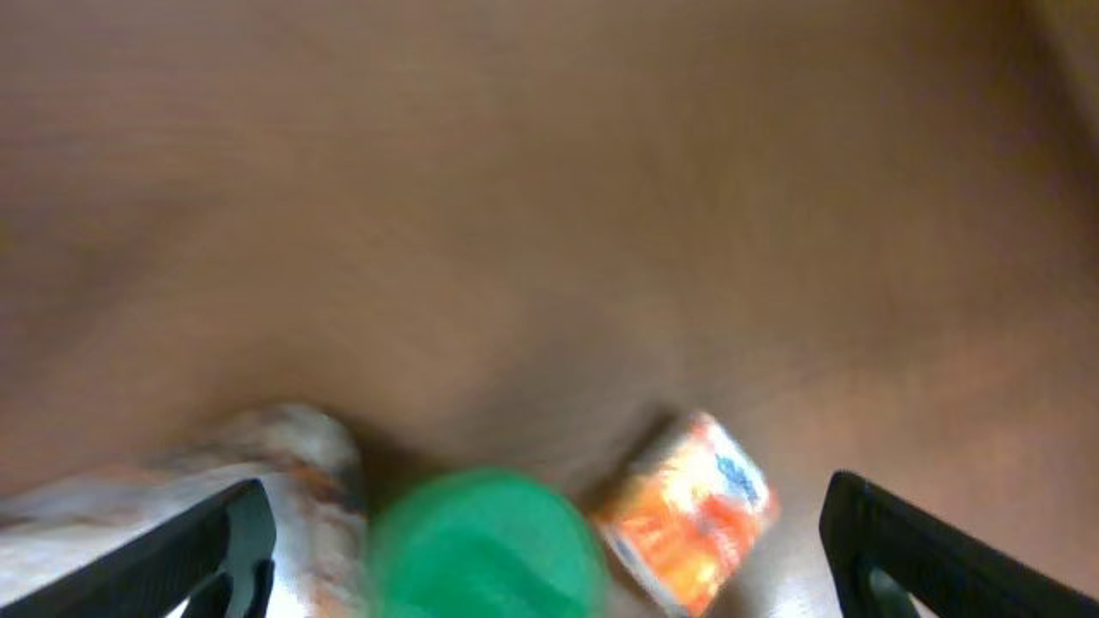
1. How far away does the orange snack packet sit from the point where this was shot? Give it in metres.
about 0.240 meters
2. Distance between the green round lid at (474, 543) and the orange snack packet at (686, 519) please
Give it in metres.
about 0.127 meters
